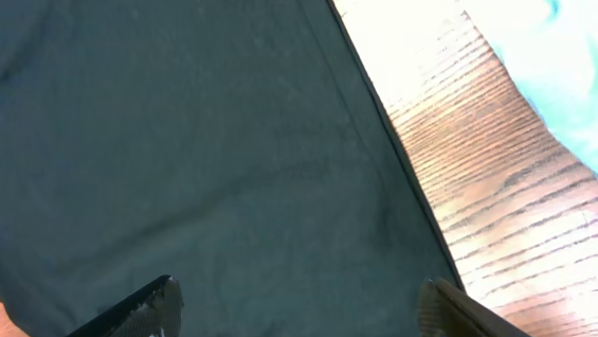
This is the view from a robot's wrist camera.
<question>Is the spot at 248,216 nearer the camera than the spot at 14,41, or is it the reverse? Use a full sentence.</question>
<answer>For the spot at 248,216 versus the spot at 14,41, closer to the camera is the spot at 248,216.</answer>
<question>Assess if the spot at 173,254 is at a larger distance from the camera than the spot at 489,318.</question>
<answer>yes</answer>
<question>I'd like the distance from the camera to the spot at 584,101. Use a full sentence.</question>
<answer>The distance between the lens and the spot at 584,101 is 0.155 m.</answer>
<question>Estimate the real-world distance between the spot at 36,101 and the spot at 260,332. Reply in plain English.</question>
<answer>Straight-line distance, the spot at 36,101 to the spot at 260,332: 0.322 m.</answer>
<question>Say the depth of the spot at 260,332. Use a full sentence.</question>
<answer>The spot at 260,332 has a depth from the camera of 0.318 m.</answer>
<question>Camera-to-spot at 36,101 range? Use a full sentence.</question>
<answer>The range from the camera to the spot at 36,101 is 0.347 m.</answer>
